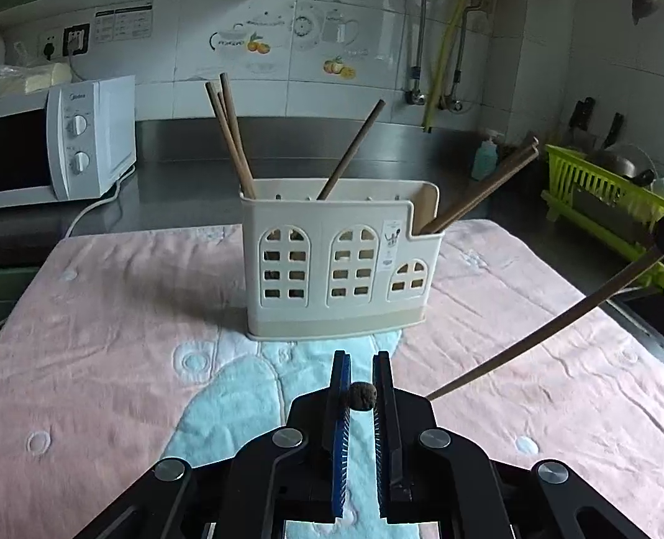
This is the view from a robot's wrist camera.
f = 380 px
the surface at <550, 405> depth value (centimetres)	30.3
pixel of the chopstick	<361, 397>
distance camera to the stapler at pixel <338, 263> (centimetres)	Not in frame.
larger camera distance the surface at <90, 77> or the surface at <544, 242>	surface at <90, 77>
